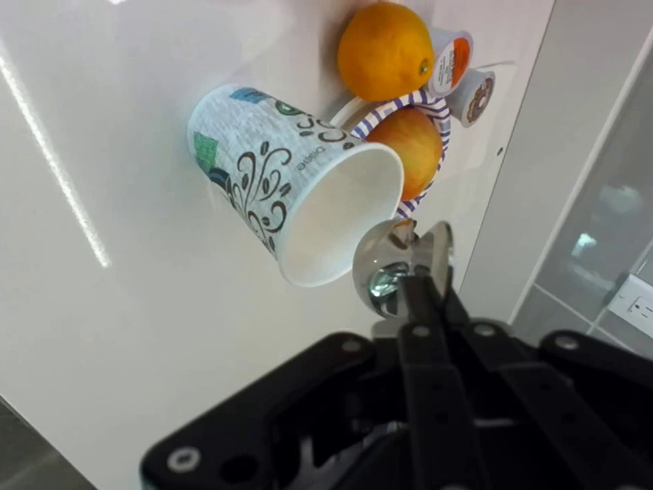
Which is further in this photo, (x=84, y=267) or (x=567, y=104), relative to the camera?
(x=567, y=104)

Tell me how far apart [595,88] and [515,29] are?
4.28 inches

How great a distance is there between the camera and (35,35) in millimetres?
219

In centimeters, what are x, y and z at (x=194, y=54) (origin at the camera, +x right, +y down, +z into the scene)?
(-7.1, -10.3, 27.4)

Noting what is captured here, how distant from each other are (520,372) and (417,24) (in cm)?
27.2

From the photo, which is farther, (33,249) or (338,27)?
(338,27)

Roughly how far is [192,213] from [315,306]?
22.5 cm

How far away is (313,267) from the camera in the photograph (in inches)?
10.79

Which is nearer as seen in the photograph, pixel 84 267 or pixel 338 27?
pixel 84 267

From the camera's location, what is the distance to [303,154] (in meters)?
0.236

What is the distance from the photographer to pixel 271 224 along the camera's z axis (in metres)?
0.239

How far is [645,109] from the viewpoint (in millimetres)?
492

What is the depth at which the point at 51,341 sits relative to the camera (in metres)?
0.319

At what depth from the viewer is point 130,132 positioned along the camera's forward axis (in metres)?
0.274

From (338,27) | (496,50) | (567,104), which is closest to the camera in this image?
(338,27)

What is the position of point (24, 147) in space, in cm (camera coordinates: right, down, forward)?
(-14.4, -4.6, 24.2)

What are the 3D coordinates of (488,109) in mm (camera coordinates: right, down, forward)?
(175, -147, 537)

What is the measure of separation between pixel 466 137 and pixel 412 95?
18.4cm

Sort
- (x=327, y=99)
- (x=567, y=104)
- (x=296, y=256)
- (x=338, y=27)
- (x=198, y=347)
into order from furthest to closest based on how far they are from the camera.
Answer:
1. (x=567, y=104)
2. (x=198, y=347)
3. (x=327, y=99)
4. (x=338, y=27)
5. (x=296, y=256)

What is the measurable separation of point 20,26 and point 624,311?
66.7 cm

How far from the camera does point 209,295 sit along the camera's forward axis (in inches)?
15.79

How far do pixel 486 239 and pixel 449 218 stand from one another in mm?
119

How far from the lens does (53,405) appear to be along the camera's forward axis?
1.154ft
